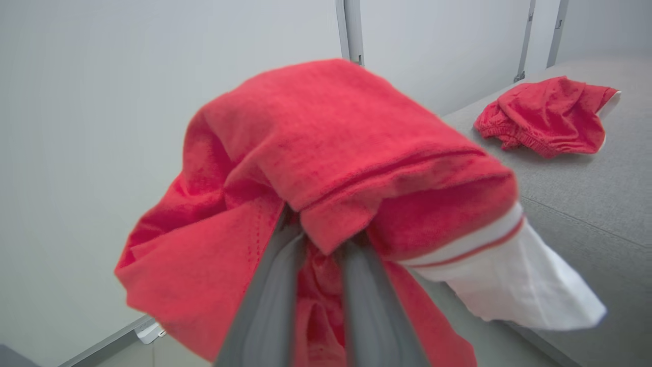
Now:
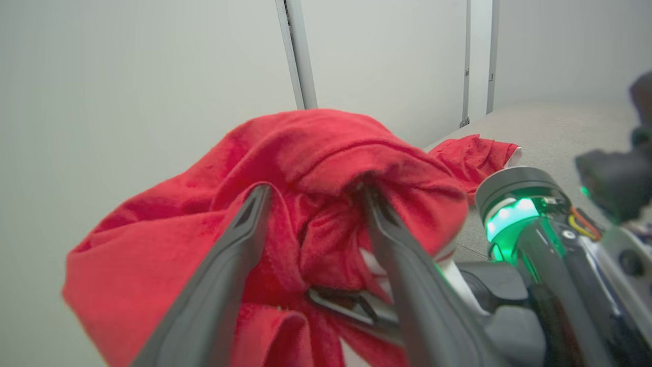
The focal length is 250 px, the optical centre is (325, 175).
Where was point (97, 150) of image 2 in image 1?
[138, 89]
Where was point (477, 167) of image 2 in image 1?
[562, 114]
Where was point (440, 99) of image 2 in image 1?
[496, 49]
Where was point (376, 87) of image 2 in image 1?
[427, 30]
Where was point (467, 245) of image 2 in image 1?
[545, 201]
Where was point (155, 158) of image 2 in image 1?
[196, 101]
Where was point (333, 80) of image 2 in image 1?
[382, 19]
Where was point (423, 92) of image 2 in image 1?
[478, 39]
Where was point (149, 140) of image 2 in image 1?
[189, 81]
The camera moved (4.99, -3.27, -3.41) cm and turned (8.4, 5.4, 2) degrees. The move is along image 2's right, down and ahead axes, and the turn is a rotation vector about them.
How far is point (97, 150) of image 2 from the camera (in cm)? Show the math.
Same point in image 1: (138, 89)
Lens distortion: too large to triangulate
Estimated depth ~ 46.7 cm
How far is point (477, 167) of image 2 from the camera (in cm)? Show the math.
Same point in image 1: (562, 114)
Lens distortion: too large to triangulate
Estimated depth ~ 43.8 cm
